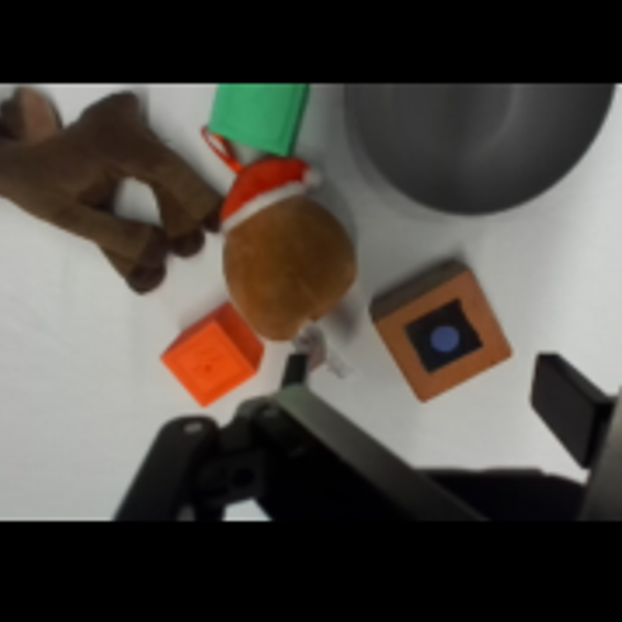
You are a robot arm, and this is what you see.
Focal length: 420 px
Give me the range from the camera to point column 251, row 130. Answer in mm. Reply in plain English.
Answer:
The depth is 293 millimeters.
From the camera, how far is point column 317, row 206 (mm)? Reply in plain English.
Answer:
It's roughly 308 millimeters from the lens.
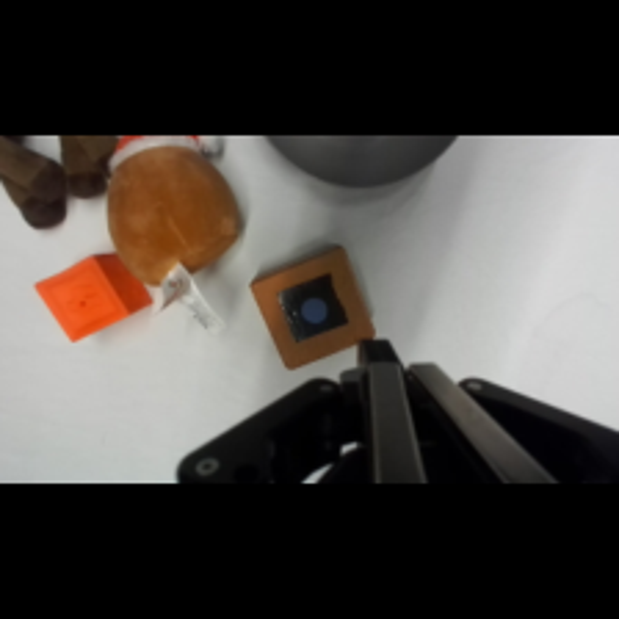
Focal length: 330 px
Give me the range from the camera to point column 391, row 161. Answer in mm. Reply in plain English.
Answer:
The depth is 280 millimeters.
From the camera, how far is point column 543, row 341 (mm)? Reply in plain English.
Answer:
It's roughly 355 millimeters from the lens.
